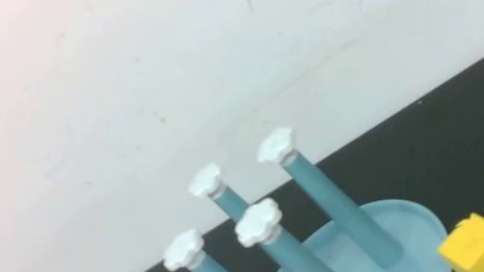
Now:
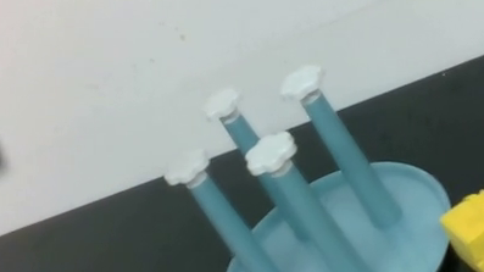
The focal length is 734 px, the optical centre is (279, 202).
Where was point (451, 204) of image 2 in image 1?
[447, 232]
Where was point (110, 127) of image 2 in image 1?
[110, 219]
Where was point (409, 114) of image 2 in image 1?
[391, 149]
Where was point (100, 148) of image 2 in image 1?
[105, 240]
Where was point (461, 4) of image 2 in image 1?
[418, 35]
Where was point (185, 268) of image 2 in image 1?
out of view
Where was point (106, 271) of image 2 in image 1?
out of view
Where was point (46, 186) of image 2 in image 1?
out of view
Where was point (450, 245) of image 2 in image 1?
out of view
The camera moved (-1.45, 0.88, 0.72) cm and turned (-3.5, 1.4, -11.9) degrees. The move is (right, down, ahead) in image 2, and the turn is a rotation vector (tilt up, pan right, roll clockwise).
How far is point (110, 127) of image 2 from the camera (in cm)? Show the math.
Same point in image 1: (110, 219)
Lens distortion: small
Without the rotation = (110, 219) rotated by (3.5, -1.4, 11.9) degrees = (96, 137)
Disparity in x = 96 - 110 = -14 px
Pixels from centre = 96 - 279 = -183 px
Depth = (focal length * move right - pixels from centre * move ahead) / disparity = (734 * (-1.45) - (-183) * 0.72) / (-14) = (-1064.3 - (-131.76)) / (-14) = -932.54 / (-14) = 66.6 cm
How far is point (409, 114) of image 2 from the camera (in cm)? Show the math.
Same point in image 1: (391, 149)
Lens distortion: small
Without the rotation = (391, 149) rotated by (3.5, -1.4, 11.9) degrees = (387, 127)
Disparity in x = 387 - 409 = -22 px
Pixels from centre = 387 - 279 = 108 px
Depth = (focal length * move right - pixels from centre * move ahead) / disparity = (734 * (-1.45) - 108 * 0.72) / (-22) = (-1064.3 - 77.76) / (-22) = -1142.06 / (-22) = 51.9 cm
